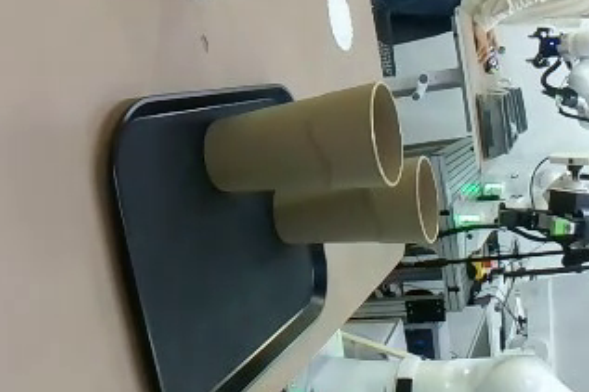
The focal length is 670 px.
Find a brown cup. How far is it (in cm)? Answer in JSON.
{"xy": [333, 140], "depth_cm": 52.0}
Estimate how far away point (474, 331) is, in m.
2.877
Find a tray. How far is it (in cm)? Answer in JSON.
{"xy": [222, 296], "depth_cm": 58.3}
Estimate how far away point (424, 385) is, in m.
1.000
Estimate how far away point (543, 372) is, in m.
0.955
